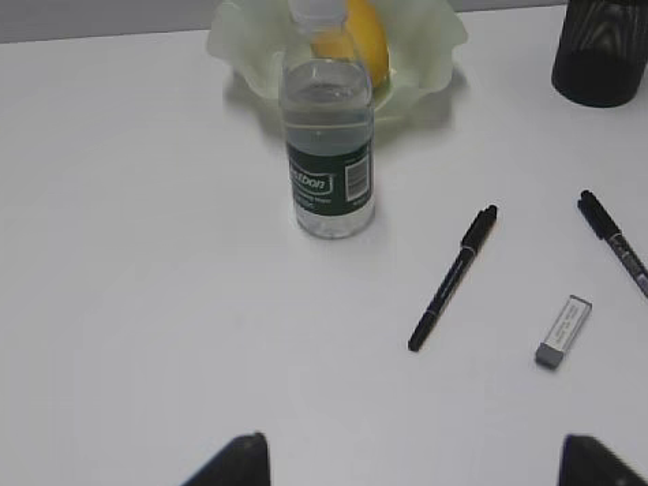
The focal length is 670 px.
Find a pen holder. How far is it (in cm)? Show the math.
Location: (607, 37)
Edges: (561, 36), (647, 58)
Apparent span = sqrt((647 - 561)**2 + (58 - 36)**2) = 89 px
True span ~ 7.4 cm
Depth = focal length * true span / apparent span = 670 * 7.4 / 89 = 55.7 cm
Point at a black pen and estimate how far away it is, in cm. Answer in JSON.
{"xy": [602, 221], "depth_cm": 49.2}
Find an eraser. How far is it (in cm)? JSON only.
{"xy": [553, 348], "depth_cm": 41.8}
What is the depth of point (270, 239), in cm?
48.0
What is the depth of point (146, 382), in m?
0.404
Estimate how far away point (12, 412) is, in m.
0.388
